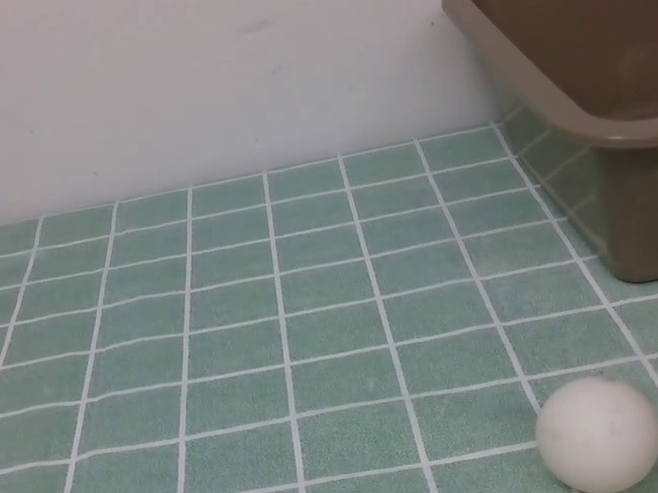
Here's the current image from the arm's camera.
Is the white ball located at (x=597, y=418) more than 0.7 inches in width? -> Yes.
